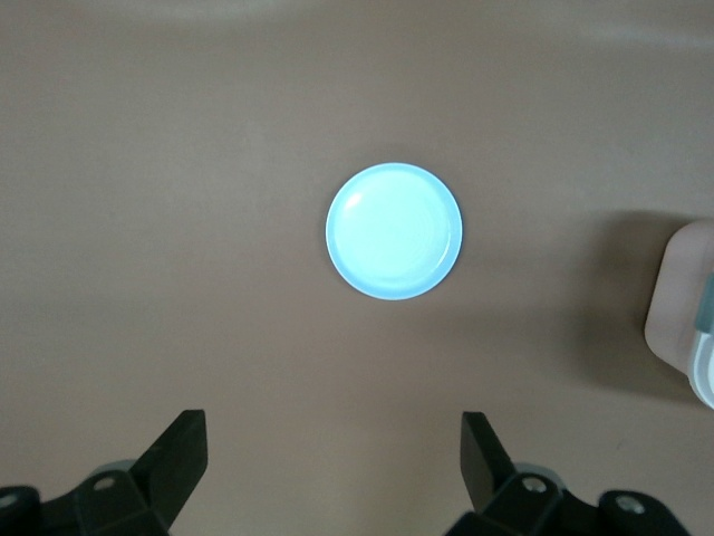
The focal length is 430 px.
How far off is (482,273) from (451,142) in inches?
7.31

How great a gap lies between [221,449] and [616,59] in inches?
31.06

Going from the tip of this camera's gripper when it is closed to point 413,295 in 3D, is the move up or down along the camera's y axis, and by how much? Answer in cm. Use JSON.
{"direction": "up", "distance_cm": 3.1}

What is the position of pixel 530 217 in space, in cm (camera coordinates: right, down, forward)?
(23.5, -7.7, 59.5)

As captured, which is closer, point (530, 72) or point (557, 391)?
point (530, 72)

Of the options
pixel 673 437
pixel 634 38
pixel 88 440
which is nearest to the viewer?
pixel 634 38

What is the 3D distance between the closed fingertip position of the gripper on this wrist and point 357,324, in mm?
465

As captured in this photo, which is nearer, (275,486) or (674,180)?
(674,180)

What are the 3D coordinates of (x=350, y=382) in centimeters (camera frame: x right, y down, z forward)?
(-1.4, 16.2, 64.2)

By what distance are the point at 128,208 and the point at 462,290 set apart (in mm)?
497

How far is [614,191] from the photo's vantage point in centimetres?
58.4

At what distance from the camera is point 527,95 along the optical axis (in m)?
0.575

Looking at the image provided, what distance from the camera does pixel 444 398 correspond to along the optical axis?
63.7 centimetres

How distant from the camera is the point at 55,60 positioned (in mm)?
603

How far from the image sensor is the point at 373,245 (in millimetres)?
608

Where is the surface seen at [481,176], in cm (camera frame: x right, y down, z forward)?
(16.6, -13.1, 59.2)

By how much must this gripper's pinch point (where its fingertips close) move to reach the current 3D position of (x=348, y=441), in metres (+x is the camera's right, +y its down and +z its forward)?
(-0.008, 0.194, 0.490)

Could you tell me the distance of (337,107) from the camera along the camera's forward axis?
1.938 ft

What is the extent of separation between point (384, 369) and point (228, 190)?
1.123ft

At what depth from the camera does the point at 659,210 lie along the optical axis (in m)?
0.584

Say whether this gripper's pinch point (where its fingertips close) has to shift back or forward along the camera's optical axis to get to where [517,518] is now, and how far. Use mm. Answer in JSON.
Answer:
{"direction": "back", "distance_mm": 73}

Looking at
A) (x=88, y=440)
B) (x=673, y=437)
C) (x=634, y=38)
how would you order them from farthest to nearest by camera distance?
(x=88, y=440), (x=673, y=437), (x=634, y=38)

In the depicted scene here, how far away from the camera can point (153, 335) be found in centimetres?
65.0

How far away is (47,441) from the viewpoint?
68.3 cm

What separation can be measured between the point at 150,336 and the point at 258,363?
17.0cm

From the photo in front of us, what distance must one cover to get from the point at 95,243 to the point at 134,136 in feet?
0.553

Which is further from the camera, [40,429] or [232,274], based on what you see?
[40,429]
